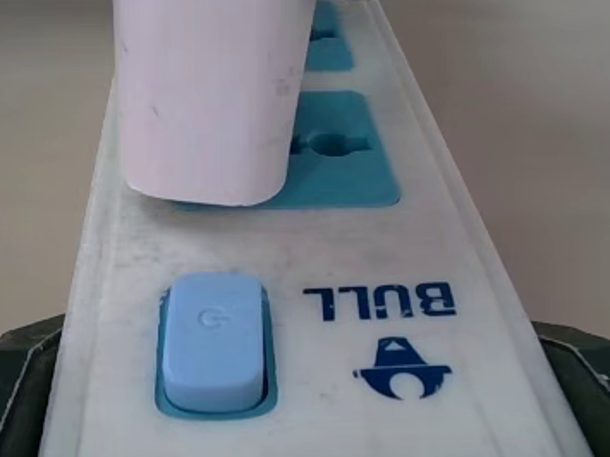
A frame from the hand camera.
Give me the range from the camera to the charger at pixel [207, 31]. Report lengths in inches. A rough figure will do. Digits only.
3
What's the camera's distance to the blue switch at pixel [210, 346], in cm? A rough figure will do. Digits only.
7
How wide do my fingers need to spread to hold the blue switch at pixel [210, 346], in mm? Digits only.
12
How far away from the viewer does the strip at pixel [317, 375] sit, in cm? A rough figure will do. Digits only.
7
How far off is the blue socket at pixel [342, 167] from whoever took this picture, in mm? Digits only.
102
